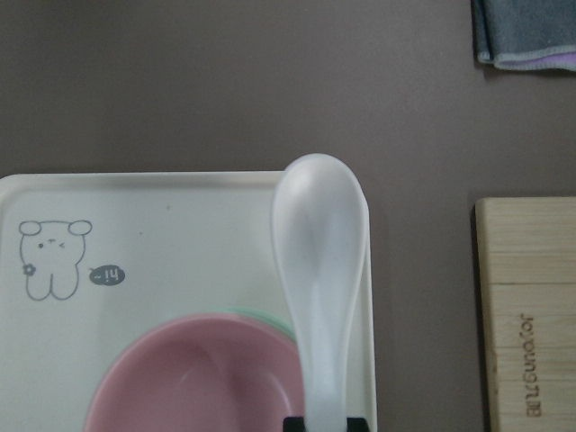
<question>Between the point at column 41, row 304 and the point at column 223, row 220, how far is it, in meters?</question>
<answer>Somewhere around 0.155 meters.</answer>
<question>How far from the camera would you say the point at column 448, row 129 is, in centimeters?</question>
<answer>Maybe 33.0 centimeters.</answer>
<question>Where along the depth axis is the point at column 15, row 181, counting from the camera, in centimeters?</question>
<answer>33.0 centimeters.</answer>
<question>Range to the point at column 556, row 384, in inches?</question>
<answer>Approximately 11.2 inches.</answer>
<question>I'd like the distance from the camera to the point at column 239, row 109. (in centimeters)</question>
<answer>Roughly 33.9 centimeters from the viewpoint.</answer>
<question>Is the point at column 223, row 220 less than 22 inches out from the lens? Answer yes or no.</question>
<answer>yes</answer>
